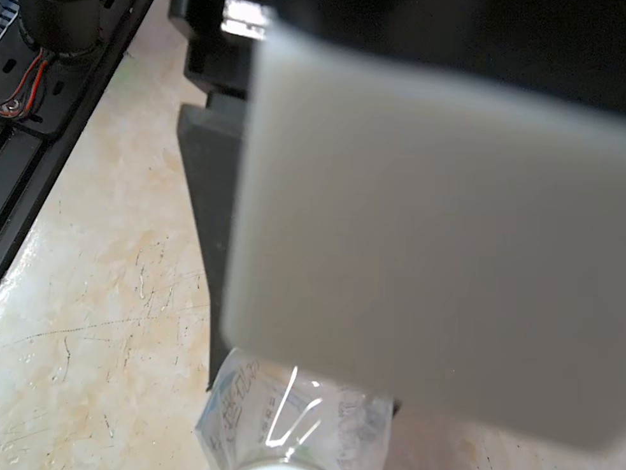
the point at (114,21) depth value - 16.3 inches.
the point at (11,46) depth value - 14.2 inches.
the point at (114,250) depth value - 13.4 inches.
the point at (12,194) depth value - 12.8 inches.
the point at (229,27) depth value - 3.9 inches.
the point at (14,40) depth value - 14.4 inches.
